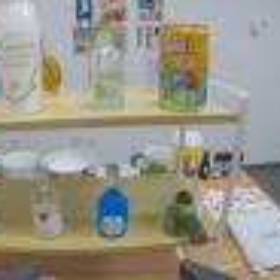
How far away does the small blue bottle at (111, 211) sit from the point where this was shot?
0.32 m
Give the depth of the yellow can at (184, 68) relative to the camera.
0.26 m
The spot at pixel (250, 47) vs the white bottle at (19, 47): is the first one nearer the camera?
no
Along the viewing direction, how far away is the two-tier shelf at (68, 120)?
0.26 m
Given the spot at pixel (98, 250) and the spot at pixel (53, 144), return the one closer to the camera.
the spot at pixel (98, 250)
